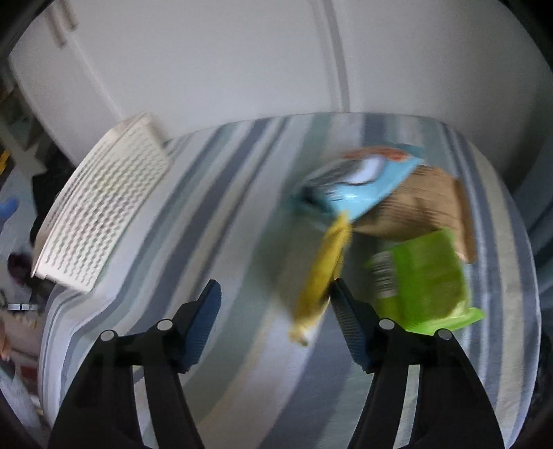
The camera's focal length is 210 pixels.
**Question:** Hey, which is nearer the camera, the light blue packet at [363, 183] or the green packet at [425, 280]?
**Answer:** The green packet.

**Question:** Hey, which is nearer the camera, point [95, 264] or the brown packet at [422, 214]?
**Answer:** The brown packet at [422, 214].

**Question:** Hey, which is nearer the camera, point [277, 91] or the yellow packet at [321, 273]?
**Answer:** The yellow packet at [321, 273].

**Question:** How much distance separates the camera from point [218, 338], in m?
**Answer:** 0.147 m.

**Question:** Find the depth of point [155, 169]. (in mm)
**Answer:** 277 mm.

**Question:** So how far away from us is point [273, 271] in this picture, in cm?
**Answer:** 16.8 cm.

